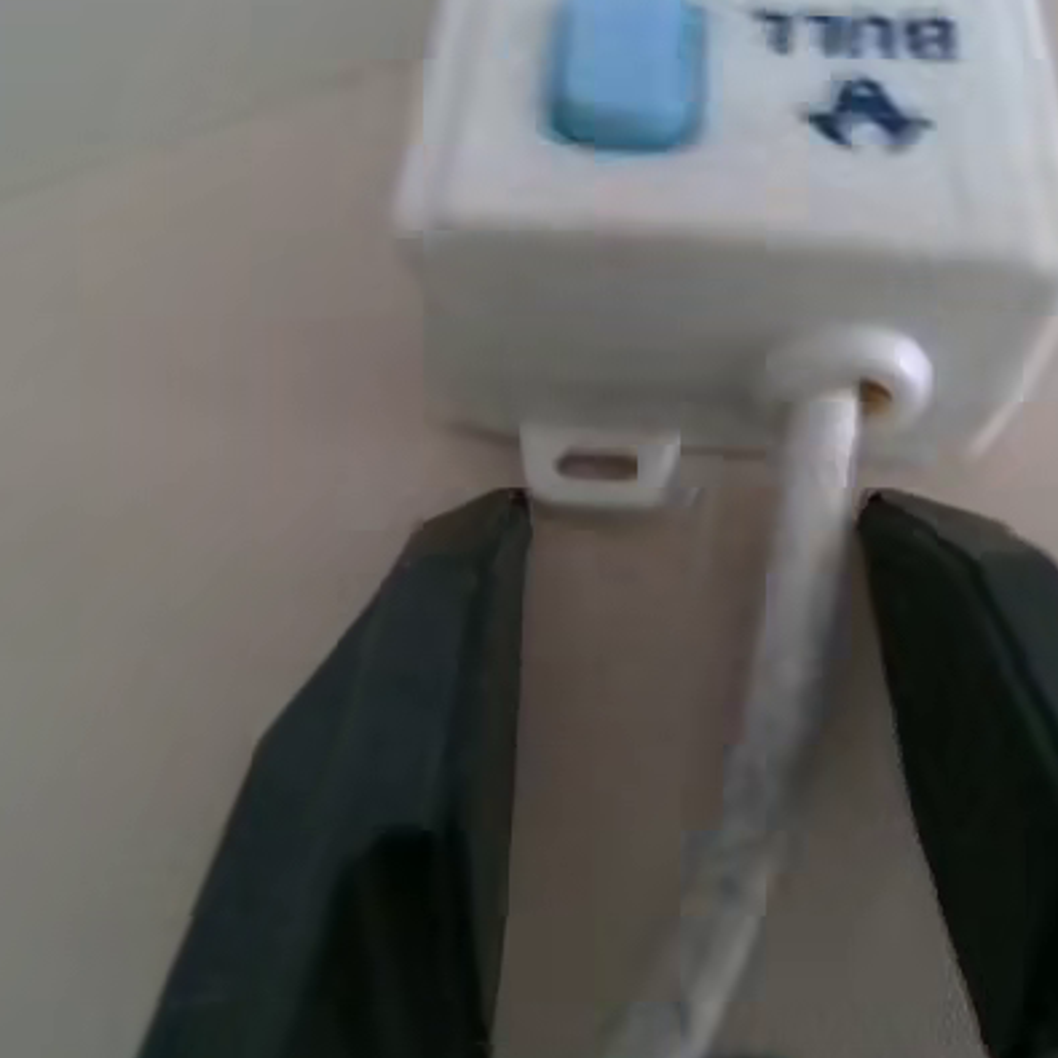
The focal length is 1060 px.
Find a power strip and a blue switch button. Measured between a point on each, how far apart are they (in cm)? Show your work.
Power strip: pixel (743, 124), depth ~ 8.5 cm
Blue switch button: pixel (625, 60), depth ~ 8.6 cm
Gap across the image ~ 1.1 cm
Depth gap = 8.6 - 8.5 = 0.1 cm
Straight-line distance = sqrt(gap across the image**2 + depth gap**2) = sqrt(1.1**2 + 0.1**2) = 1.1 cm
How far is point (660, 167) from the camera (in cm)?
8.3
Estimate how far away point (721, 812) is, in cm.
8.4
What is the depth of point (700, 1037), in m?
0.073
